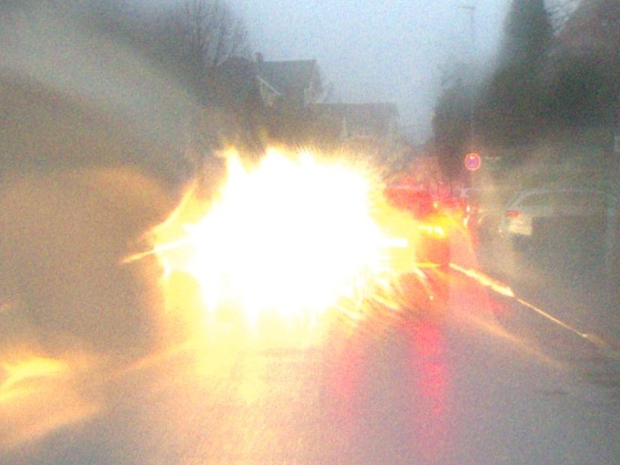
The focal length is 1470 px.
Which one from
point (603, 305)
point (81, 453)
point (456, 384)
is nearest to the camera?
point (81, 453)

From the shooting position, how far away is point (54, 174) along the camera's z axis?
74.1 m

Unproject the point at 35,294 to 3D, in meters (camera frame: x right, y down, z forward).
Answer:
(-4.22, 0.90, 23.00)

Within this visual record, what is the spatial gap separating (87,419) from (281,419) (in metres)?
1.32

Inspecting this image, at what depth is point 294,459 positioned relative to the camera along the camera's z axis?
8533 mm

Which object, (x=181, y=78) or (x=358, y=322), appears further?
(x=181, y=78)

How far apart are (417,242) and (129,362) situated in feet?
23.6

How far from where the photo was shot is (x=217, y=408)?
10352mm

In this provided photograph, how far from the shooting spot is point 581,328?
16745mm

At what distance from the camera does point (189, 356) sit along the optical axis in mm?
14191

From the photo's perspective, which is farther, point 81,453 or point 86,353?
point 86,353

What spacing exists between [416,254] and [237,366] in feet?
23.2

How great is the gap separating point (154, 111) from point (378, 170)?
45903 millimetres

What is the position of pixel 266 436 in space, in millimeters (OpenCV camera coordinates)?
(-270, 1228, 9373)

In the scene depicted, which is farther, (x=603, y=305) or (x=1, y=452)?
(x=603, y=305)

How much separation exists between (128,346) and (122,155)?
50.6m

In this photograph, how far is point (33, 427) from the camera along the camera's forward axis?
32.2 ft

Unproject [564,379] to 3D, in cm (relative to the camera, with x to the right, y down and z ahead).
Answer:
(215, 119, 1231)

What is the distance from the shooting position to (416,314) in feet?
65.3

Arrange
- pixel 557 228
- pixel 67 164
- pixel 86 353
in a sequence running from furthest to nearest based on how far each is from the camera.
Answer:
pixel 67 164
pixel 557 228
pixel 86 353

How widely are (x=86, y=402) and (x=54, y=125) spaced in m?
63.9

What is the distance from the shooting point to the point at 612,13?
2338cm

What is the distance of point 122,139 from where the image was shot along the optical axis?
213 ft
